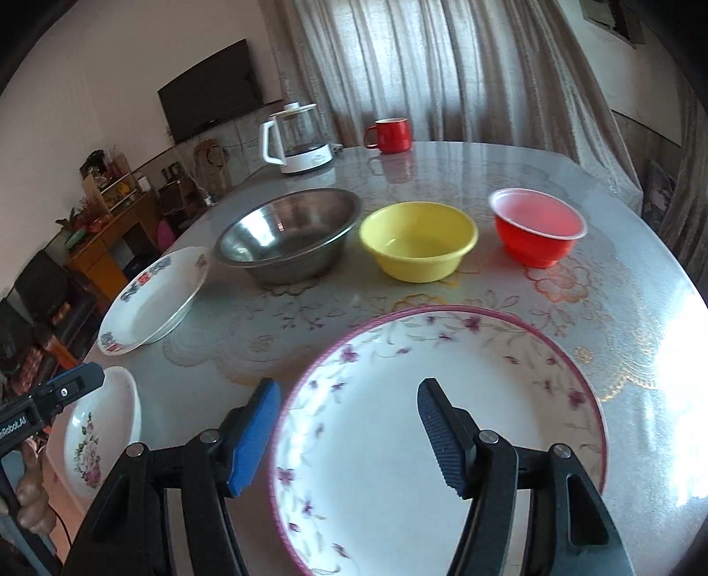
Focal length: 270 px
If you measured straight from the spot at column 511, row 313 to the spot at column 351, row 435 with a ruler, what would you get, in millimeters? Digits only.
167

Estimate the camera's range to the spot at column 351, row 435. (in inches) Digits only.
6.2

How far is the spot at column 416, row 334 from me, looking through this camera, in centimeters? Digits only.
18.6

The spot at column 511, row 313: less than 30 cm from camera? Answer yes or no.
Yes

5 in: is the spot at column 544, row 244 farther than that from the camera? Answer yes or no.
Yes

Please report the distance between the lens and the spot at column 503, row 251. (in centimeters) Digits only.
26.5

